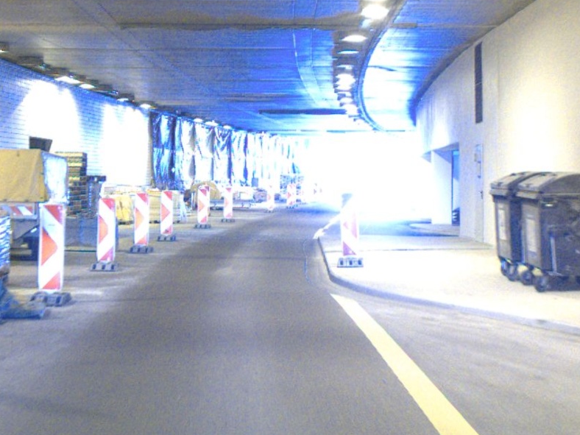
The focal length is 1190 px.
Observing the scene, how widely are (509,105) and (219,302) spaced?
32.3 ft

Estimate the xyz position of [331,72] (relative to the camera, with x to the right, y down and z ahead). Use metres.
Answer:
(1.20, -4.00, 34.37)

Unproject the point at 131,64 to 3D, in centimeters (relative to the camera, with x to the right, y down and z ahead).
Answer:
(-435, -399, 3222)

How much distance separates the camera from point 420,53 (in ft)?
95.1

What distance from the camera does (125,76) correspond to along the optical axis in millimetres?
36171

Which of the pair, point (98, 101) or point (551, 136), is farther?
point (98, 101)

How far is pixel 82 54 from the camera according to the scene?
29.5 m

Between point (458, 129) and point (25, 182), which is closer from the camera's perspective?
point (25, 182)

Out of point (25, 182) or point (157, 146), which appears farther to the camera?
point (157, 146)

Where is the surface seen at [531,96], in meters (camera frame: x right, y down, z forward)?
(4.21, -2.03, 20.96)

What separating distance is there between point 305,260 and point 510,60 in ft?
17.5

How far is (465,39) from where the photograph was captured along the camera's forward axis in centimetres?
2604

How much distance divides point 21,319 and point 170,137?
4447 centimetres

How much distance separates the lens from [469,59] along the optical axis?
91.8ft

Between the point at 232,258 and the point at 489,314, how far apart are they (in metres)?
9.88

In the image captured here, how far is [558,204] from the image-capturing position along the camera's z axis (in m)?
15.3

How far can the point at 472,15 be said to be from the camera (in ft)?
72.8

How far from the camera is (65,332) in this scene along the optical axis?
11.9 meters

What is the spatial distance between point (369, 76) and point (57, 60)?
9.64m

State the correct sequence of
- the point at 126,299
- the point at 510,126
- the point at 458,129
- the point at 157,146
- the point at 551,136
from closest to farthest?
the point at 126,299 < the point at 551,136 < the point at 510,126 < the point at 458,129 < the point at 157,146

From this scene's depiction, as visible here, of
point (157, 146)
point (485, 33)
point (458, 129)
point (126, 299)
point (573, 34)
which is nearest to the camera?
point (126, 299)

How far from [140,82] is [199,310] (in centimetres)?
2545

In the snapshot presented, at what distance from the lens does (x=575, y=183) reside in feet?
50.2
